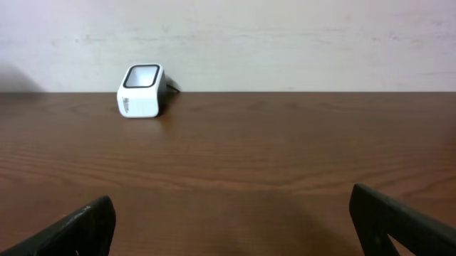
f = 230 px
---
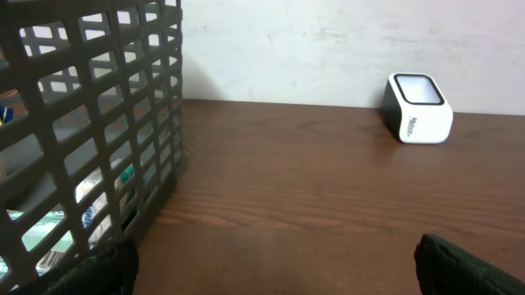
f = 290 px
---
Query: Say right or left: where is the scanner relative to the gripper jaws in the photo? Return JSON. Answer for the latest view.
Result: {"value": "right"}
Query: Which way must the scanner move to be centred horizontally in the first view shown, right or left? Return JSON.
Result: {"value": "right"}
